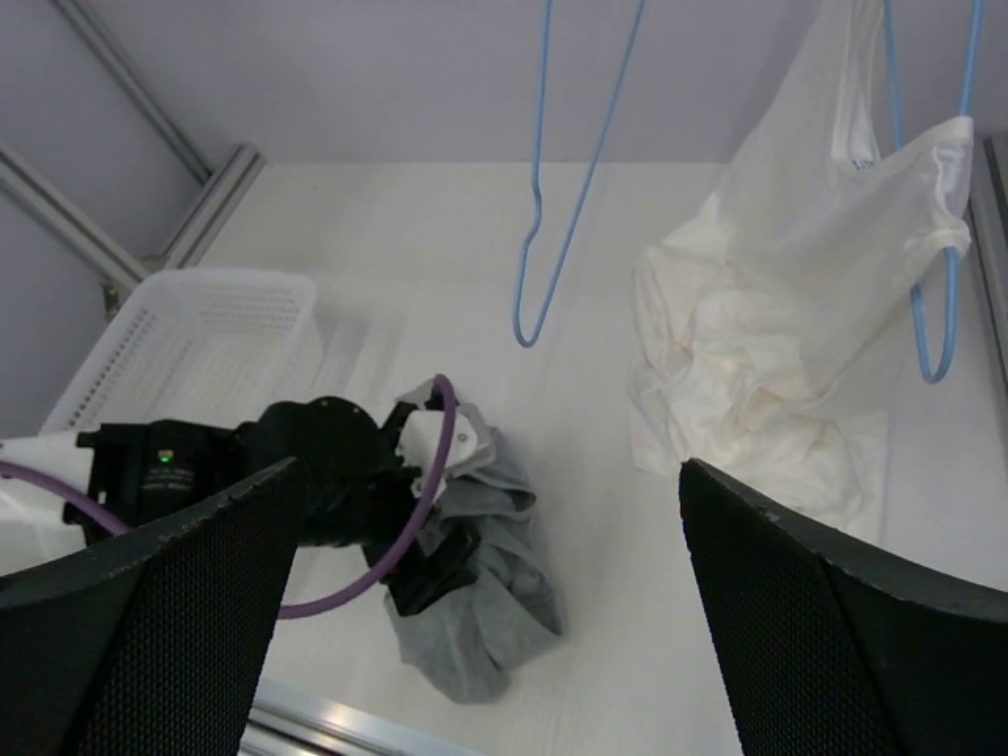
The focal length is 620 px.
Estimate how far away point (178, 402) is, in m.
0.77
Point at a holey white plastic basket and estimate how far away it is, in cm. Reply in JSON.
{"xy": [211, 345], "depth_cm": 80.3}
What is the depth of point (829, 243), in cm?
40.4
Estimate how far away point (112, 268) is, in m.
0.80
